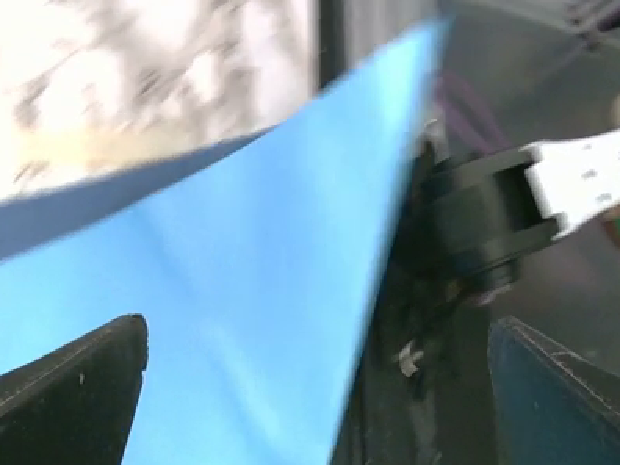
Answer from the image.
Tell me the distance from the camera to pixel x=490, y=251. I need it in mm. Return JSON. -> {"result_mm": 373}
How far does the camera sit from pixel x=97, y=88? I need it in mm. Return JSON. -> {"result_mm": 435}
How far into the scene is pixel x=398, y=404, counting from the camera? I need it in mm. Return JSON. -> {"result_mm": 470}
